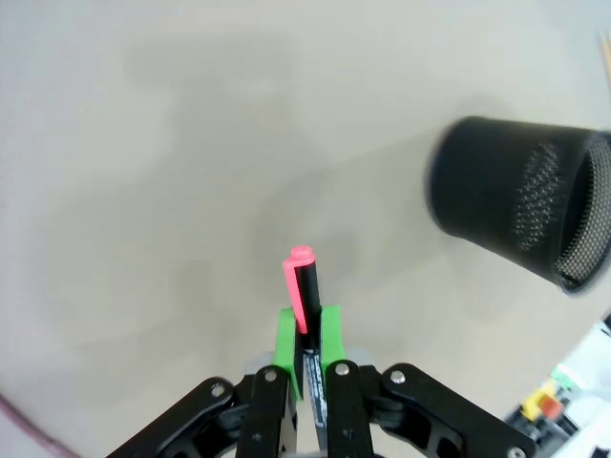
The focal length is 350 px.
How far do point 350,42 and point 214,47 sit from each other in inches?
2.76

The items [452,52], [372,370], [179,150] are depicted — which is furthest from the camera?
[452,52]

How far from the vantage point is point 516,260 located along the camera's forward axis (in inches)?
5.92

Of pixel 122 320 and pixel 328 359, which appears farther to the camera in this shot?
pixel 122 320

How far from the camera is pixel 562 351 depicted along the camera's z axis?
0.344 m

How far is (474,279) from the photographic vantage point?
241mm

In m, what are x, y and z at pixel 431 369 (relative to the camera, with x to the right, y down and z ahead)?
(0.103, 0.110, 0.260)

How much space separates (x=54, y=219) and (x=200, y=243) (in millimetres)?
81

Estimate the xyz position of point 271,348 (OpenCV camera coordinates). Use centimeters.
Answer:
(-2.2, 7.0, 20.8)

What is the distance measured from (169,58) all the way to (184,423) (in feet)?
0.498

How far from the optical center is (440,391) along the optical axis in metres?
0.092

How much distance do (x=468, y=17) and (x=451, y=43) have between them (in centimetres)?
2.6

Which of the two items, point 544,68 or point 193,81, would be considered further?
point 544,68

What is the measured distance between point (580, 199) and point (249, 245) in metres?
0.191

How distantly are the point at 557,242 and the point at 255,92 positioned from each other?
0.499 ft

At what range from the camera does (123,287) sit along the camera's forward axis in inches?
6.65

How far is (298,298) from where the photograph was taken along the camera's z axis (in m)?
0.135

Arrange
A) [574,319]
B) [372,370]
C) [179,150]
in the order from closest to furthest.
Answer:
[372,370] < [179,150] < [574,319]

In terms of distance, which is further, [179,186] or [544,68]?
[544,68]

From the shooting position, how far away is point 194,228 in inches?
6.75

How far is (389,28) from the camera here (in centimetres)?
16.4

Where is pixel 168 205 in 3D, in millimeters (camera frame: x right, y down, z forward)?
(-69, -16, 164)

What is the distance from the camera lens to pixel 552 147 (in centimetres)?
12.1
